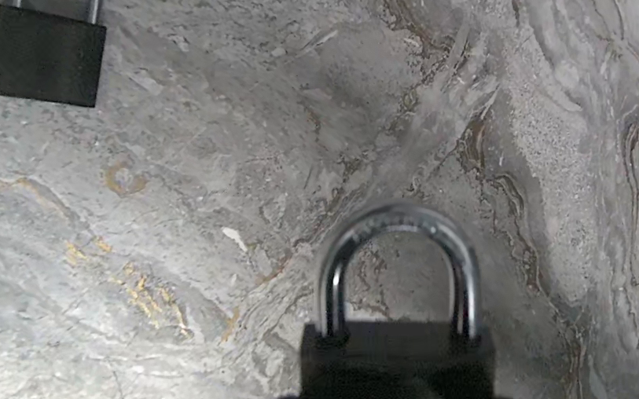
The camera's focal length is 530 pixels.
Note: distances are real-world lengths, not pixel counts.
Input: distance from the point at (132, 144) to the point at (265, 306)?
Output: 0.090 m
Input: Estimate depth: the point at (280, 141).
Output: 0.242 m
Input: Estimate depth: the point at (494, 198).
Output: 0.306 m
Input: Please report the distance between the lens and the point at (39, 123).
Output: 0.204 m
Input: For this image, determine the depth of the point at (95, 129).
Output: 0.212 m
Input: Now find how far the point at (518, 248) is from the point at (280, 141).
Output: 0.171 m
